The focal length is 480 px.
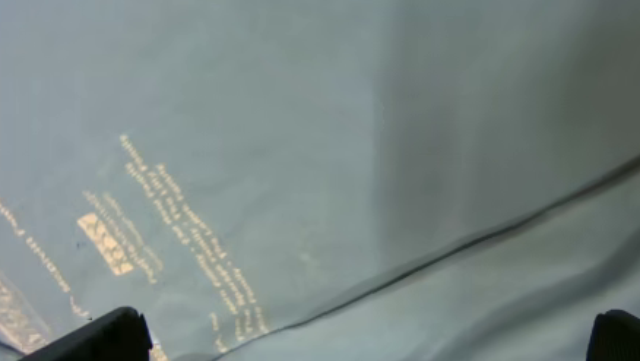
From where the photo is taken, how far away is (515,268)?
0.643ft

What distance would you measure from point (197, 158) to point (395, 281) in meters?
0.114

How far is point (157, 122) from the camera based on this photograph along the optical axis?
0.801 feet

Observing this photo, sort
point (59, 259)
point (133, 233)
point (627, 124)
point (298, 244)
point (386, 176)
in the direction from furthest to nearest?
1. point (59, 259)
2. point (133, 233)
3. point (298, 244)
4. point (386, 176)
5. point (627, 124)

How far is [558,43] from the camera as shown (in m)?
0.157

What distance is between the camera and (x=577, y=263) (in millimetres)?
184

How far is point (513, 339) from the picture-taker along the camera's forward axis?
0.689 ft

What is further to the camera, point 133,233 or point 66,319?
point 66,319

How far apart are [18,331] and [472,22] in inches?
15.11

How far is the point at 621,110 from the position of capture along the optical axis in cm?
15.6

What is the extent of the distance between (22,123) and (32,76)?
0.033 metres

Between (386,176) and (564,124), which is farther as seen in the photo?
(386,176)

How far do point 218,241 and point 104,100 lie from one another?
9.3 cm

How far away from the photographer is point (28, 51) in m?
0.261

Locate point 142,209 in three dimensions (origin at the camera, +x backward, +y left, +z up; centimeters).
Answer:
(-27.2, 9.7, -1.6)

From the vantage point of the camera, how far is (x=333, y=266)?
235 millimetres

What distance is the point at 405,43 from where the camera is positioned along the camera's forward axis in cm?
17.9

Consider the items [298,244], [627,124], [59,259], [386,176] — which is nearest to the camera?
[627,124]

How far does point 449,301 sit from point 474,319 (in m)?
0.014

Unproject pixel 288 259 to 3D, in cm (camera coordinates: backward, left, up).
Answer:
(-24.5, 1.5, -4.0)

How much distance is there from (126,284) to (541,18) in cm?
27.2

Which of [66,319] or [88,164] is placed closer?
[88,164]

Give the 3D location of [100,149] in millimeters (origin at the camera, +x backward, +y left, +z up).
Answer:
(-268, 118, 17)
